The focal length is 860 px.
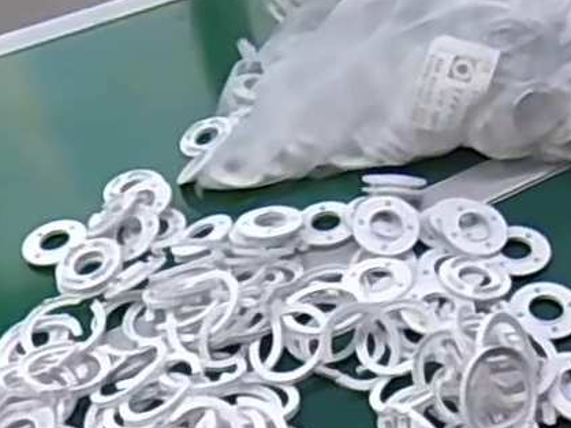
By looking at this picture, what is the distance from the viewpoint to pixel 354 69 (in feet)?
2.12

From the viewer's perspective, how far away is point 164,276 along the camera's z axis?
1.863ft

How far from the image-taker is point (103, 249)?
24.09 inches

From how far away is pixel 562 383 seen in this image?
1.551ft

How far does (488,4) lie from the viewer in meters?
0.61

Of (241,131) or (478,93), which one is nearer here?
(478,93)

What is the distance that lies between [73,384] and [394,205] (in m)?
0.23

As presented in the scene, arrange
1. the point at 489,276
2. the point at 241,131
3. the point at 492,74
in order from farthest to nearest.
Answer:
1. the point at 241,131
2. the point at 492,74
3. the point at 489,276

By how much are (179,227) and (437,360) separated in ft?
0.76

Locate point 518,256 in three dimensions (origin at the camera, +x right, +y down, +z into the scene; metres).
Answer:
(0.152, 0.028, 0.552)

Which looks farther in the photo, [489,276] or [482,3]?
[482,3]

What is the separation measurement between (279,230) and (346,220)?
50 mm

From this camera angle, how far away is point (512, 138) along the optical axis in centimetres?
59.9

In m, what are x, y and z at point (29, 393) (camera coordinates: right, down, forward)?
(-0.145, 0.102, 0.514)

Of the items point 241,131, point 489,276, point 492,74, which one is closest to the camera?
point 489,276

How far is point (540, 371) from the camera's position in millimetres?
469

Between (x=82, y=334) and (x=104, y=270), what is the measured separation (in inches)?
2.34

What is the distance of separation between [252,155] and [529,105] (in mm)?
206

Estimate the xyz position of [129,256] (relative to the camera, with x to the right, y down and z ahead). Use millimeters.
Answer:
(-106, 29, 609)

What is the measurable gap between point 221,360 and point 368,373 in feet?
0.28

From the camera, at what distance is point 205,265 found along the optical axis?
1.865 ft

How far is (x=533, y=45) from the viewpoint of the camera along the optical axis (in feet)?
1.98

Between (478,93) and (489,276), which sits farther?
(478,93)
